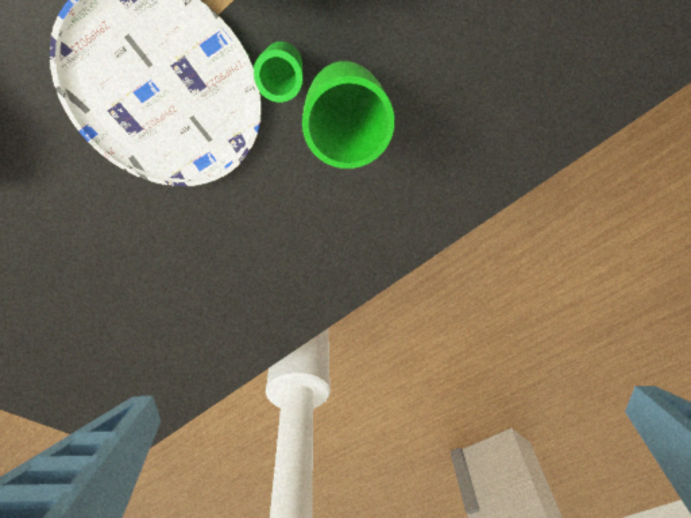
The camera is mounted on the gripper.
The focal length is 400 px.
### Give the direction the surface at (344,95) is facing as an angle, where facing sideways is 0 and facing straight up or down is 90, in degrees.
90°

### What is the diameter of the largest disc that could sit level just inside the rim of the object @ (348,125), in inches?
2.1 inches

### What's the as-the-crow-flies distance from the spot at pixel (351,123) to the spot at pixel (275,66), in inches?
2.9 inches

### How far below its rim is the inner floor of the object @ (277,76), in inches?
1.5 inches

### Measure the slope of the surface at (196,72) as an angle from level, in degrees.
0°

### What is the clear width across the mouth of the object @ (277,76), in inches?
1.0 inches

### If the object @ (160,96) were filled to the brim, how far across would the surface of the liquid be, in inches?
5.9 inches

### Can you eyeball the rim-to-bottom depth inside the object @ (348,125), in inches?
3.5 inches

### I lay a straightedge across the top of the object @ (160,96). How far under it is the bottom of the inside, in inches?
0.4 inches

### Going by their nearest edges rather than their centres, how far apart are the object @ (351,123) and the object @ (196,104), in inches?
1.7 inches

